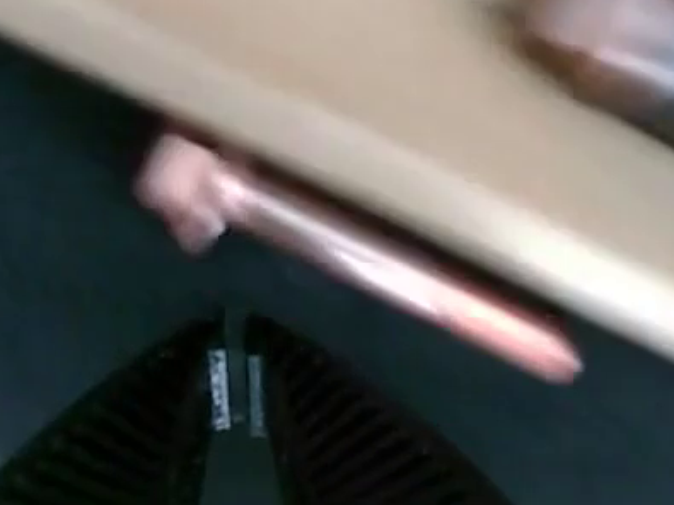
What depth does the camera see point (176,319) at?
Estimated at 14.1 centimeters.
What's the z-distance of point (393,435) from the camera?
Depth: 10.2 centimeters.
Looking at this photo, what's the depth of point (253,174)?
Approximately 10.8 centimeters.
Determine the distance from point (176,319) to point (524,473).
Around 7.2 centimeters, point to point.
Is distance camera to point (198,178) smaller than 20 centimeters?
Yes
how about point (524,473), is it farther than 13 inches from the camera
No
